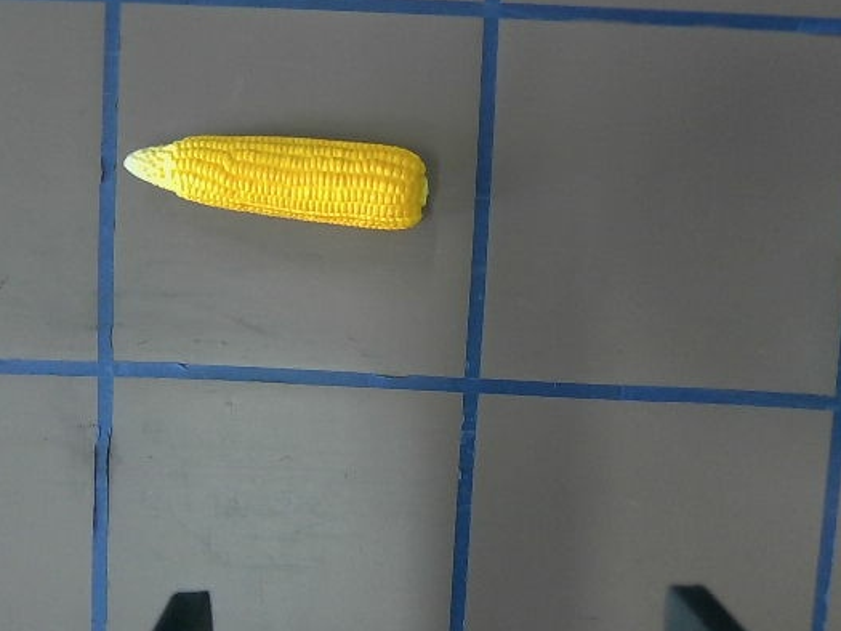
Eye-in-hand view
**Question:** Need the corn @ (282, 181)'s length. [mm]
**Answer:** roughly 183 mm

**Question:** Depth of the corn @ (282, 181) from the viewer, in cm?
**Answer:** roughly 43.1 cm

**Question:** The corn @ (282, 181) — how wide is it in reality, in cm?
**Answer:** roughly 4.7 cm

